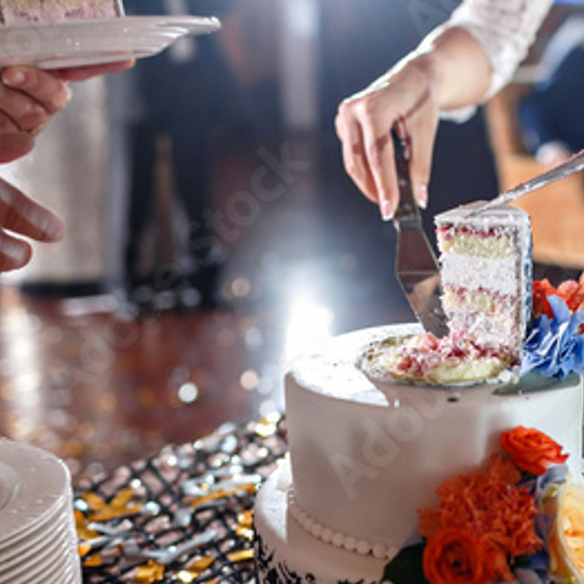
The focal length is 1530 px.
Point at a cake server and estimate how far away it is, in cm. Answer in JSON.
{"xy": [415, 250], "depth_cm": 115.3}
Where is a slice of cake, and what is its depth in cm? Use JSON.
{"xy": [473, 302], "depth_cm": 103.2}
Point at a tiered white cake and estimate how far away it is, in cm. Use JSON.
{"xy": [375, 518], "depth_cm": 99.2}
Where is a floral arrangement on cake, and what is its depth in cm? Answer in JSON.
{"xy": [529, 571], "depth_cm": 90.8}
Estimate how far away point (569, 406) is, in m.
1.011
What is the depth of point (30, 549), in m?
0.991
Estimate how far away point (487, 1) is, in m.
1.358
